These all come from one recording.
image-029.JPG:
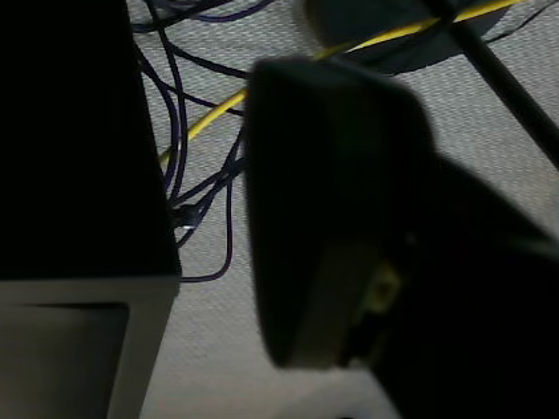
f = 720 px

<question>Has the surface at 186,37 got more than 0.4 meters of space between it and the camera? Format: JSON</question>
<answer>{"estimate": true}</answer>
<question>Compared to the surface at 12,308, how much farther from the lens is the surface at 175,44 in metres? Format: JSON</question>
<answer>{"estimate_m": 0.539}</answer>
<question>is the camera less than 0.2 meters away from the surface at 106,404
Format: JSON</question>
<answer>{"estimate": false}</answer>
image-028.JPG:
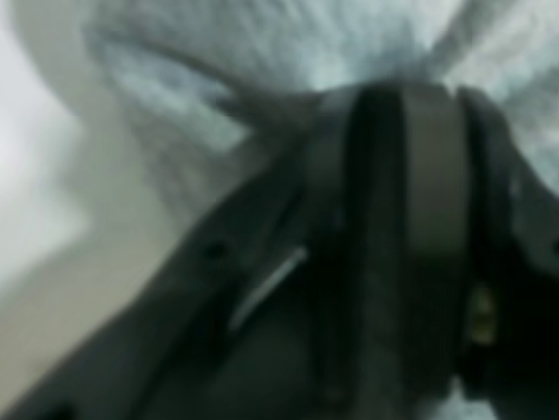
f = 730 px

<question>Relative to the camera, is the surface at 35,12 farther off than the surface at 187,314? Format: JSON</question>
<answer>{"estimate": true}</answer>
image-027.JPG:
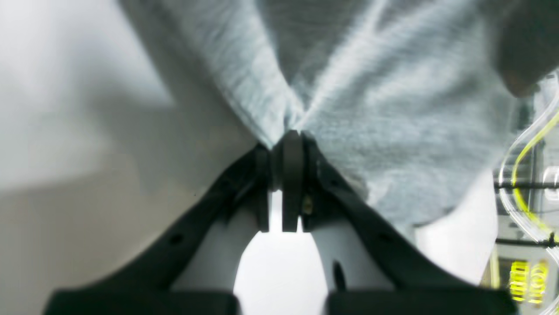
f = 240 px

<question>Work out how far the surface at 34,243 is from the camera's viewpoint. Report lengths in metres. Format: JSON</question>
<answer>{"estimate_m": 0.073}</answer>
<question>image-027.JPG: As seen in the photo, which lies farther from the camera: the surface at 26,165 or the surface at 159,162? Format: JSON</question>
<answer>{"estimate": "surface at 159,162"}</answer>
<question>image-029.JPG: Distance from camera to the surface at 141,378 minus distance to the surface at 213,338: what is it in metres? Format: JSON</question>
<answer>{"estimate_m": -1.044}</answer>
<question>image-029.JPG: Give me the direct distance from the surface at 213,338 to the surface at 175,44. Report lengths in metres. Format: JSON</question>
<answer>{"estimate_m": 0.694}</answer>
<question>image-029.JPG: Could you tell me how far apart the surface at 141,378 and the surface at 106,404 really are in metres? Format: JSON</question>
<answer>{"estimate_m": 0.025}</answer>
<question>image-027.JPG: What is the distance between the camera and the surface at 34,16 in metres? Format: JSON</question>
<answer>{"estimate_m": 0.073}</answer>
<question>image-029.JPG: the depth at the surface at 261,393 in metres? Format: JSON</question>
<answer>{"estimate_m": 1.512}</answer>
